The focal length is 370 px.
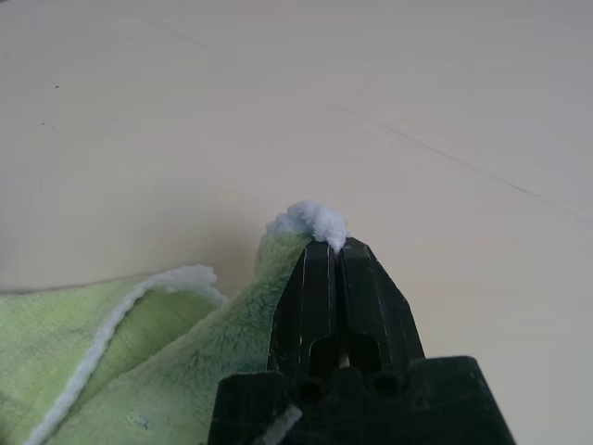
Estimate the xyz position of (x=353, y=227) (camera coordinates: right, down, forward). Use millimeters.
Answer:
(54, 5, 318)

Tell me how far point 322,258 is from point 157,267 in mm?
196

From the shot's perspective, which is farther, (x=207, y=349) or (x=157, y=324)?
(x=157, y=324)

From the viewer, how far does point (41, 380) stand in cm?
19.1

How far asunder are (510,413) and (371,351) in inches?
8.89

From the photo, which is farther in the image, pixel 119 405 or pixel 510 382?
pixel 510 382

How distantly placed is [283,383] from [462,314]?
253 millimetres

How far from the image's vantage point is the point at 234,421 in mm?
63

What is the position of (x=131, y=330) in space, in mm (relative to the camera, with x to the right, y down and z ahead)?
(-94, 63, 212)

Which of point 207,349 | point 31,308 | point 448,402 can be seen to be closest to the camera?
point 448,402

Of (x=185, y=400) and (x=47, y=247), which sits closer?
(x=185, y=400)

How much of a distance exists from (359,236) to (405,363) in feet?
0.794

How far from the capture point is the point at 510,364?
259 millimetres

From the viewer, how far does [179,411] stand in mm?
158

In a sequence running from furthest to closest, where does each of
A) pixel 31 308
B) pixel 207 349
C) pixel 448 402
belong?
1. pixel 31 308
2. pixel 207 349
3. pixel 448 402

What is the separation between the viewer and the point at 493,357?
26.1 cm

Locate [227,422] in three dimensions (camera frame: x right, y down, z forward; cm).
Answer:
(-1.1, 3.5, 6.3)

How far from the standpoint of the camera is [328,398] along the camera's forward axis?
6.4 centimetres

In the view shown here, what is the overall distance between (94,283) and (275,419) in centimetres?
23.8

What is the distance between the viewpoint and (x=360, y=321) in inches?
3.27

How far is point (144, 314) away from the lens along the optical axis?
0.718 ft

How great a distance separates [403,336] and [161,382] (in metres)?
0.128

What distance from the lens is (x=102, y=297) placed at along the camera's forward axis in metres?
0.224
